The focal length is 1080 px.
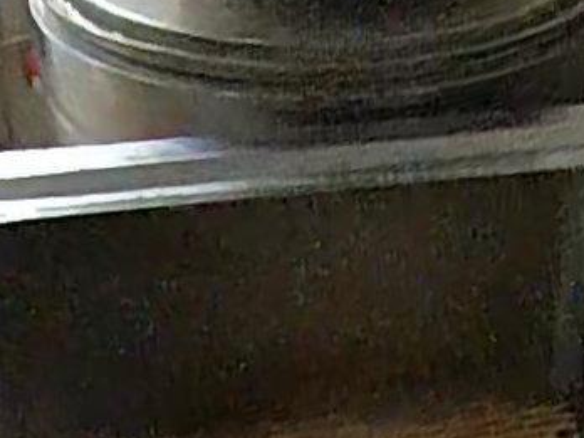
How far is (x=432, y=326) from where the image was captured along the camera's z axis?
79.4cm

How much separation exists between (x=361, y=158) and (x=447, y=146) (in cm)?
7.0

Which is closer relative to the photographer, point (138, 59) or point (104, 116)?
point (138, 59)

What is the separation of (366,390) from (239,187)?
18.4 cm

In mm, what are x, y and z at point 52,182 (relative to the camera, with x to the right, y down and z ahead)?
(-161, -25, 744)

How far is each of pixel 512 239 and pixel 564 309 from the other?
6.9 cm

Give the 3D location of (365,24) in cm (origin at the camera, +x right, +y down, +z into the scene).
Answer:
(6.3, -16.9, 92.8)

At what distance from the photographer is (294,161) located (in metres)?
0.757

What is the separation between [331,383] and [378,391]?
0.117ft

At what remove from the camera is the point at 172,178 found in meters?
0.766

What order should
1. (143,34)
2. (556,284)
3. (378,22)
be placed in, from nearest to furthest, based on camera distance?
(556,284)
(143,34)
(378,22)

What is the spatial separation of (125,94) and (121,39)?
7.1cm

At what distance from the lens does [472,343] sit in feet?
2.613

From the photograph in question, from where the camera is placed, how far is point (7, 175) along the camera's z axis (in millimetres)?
759

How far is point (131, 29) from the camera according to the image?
86.8cm

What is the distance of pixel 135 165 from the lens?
756mm

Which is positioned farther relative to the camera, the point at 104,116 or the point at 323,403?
the point at 104,116

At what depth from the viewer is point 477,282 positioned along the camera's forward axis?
30.68 inches

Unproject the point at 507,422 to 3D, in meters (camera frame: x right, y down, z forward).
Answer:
(0.160, 0.151, 0.801)

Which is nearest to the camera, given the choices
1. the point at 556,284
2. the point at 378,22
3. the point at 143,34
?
the point at 556,284

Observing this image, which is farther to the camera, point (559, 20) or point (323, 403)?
point (559, 20)

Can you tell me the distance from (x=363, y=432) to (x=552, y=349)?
15.4 cm

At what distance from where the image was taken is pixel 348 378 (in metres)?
0.811
